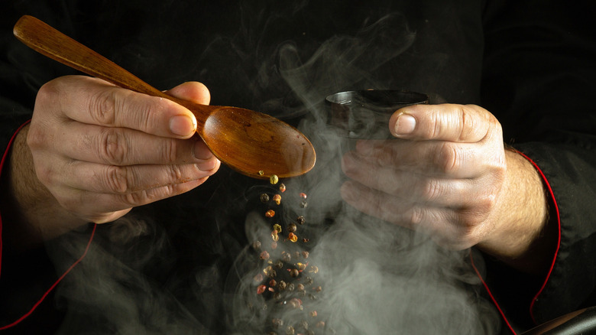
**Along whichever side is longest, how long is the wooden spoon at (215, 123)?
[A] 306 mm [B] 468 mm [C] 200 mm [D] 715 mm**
C

